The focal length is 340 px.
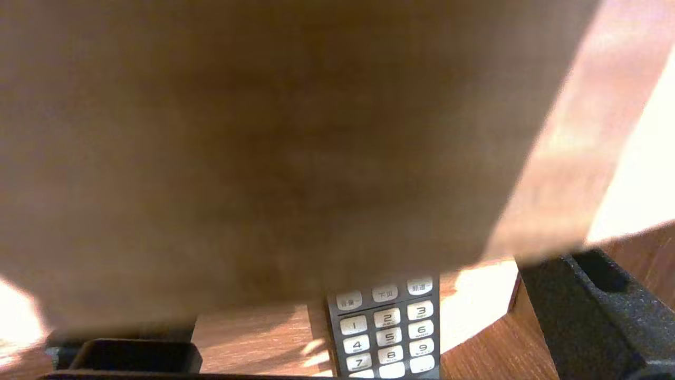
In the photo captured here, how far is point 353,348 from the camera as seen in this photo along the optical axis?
14.0 centimetres

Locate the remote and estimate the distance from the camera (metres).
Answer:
(388,332), 0.143 metres

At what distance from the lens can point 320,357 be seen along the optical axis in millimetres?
172

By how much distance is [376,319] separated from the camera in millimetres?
139

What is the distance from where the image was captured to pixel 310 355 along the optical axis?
172 mm
